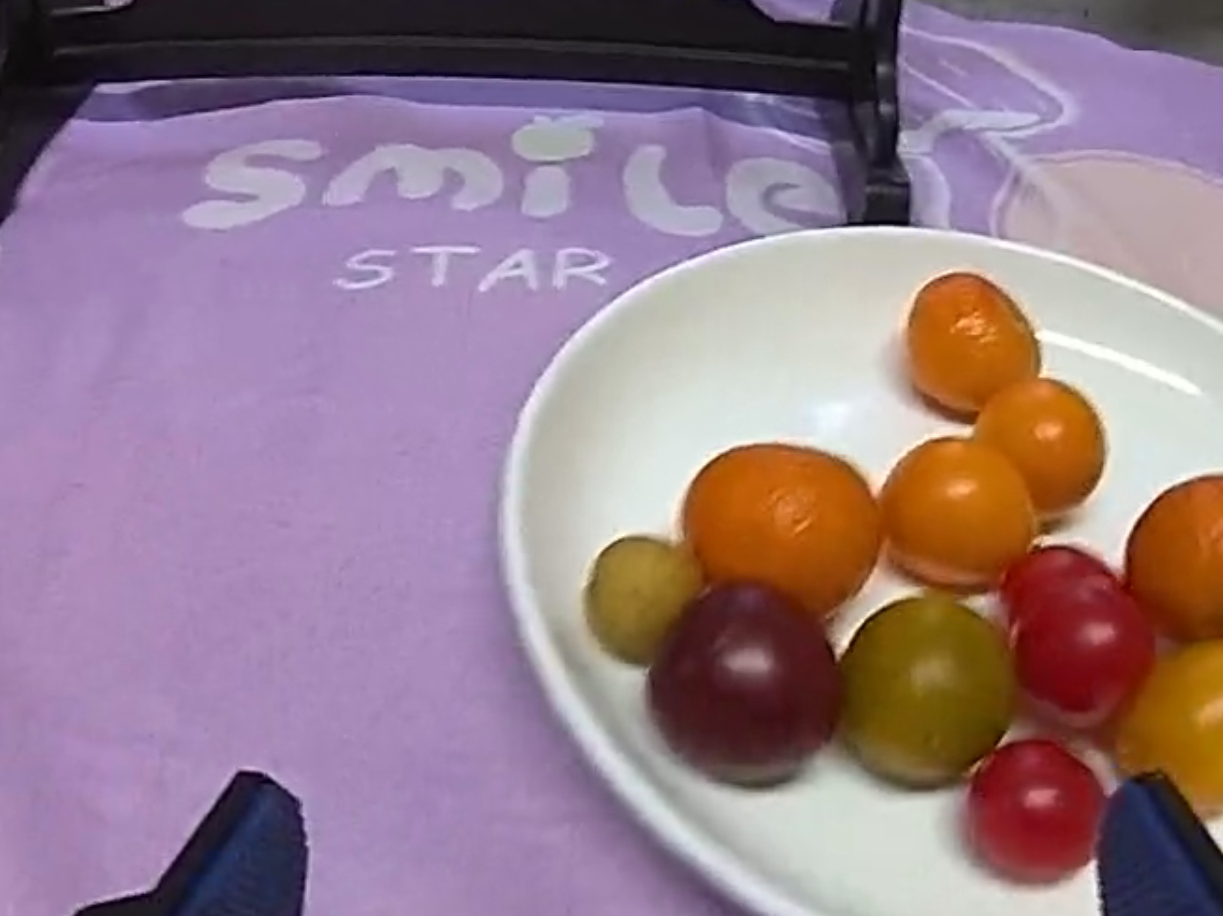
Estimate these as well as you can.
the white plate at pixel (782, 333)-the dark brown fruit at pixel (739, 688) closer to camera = dark brown fruit
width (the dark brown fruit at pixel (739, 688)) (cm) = 3.8
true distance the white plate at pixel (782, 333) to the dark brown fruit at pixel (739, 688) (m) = 0.146
